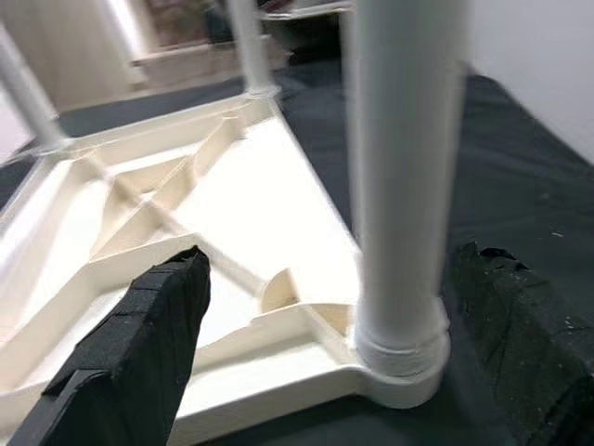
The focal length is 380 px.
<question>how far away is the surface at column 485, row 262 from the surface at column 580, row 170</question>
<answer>about 41 cm</answer>
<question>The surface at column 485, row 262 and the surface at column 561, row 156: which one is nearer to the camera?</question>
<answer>the surface at column 485, row 262</answer>
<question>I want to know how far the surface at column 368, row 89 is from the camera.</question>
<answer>about 13 cm</answer>
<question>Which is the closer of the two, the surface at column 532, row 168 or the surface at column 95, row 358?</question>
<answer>the surface at column 95, row 358</answer>
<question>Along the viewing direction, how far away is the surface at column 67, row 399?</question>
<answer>about 5 cm</answer>
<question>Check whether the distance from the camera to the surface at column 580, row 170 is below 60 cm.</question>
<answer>yep</answer>
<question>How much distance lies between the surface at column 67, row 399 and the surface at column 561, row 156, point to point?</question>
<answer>about 51 cm</answer>
